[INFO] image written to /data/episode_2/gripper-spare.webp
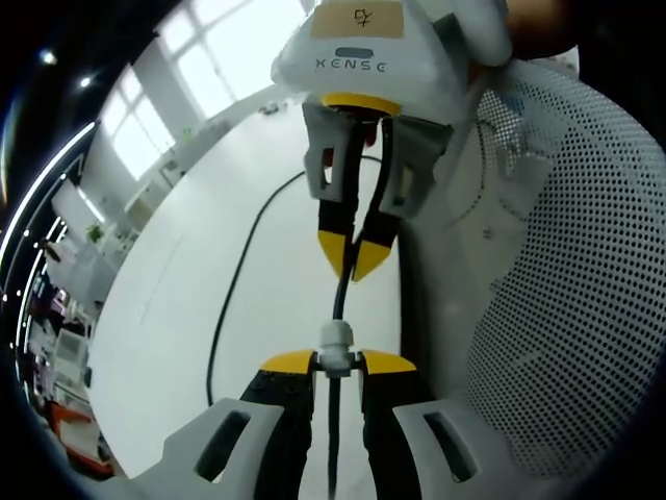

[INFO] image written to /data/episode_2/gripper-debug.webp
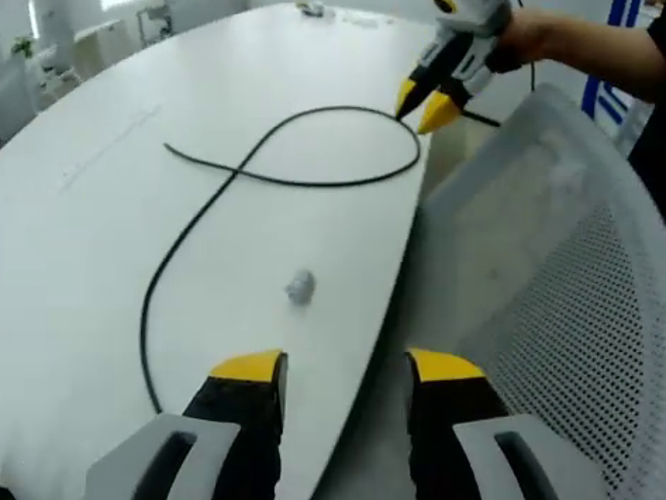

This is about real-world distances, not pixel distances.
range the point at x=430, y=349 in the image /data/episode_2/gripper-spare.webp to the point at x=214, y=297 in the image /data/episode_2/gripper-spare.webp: 328 mm.
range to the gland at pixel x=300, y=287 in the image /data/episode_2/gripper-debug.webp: 308 mm.
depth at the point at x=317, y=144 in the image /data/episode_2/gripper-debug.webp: 467 mm.
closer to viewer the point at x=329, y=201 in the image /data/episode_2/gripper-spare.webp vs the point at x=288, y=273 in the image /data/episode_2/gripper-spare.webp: The point at x=329, y=201 in the image /data/episode_2/gripper-spare.webp.
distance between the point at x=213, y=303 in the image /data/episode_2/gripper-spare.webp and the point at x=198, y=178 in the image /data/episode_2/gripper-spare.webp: 810 mm.
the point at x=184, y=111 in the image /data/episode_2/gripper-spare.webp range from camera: 1691 mm.
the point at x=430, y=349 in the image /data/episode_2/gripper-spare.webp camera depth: 188 mm.
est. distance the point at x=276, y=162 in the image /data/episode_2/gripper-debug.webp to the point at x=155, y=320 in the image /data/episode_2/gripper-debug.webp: 282 mm.
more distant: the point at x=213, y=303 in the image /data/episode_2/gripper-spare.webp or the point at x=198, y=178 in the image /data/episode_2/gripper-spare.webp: The point at x=198, y=178 in the image /data/episode_2/gripper-spare.webp.
